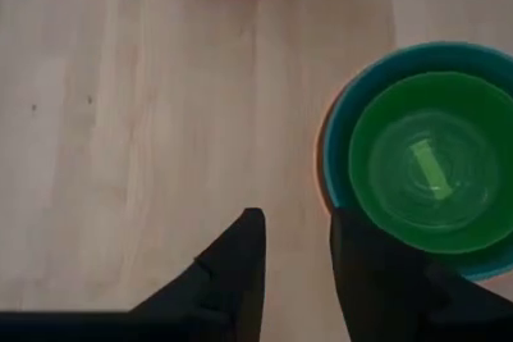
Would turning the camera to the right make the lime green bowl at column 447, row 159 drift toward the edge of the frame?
no
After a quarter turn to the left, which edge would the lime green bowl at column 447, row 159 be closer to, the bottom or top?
top
